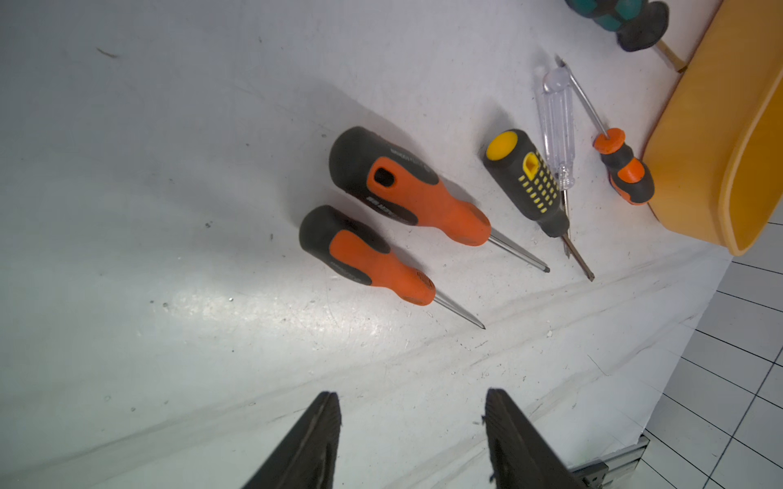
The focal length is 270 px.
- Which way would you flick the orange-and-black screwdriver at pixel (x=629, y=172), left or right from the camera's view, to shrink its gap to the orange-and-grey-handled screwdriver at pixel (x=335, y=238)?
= left
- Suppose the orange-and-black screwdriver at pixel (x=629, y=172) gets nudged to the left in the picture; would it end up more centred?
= yes
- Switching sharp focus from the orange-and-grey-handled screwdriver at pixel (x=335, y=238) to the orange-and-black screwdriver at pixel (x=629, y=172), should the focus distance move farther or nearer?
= farther
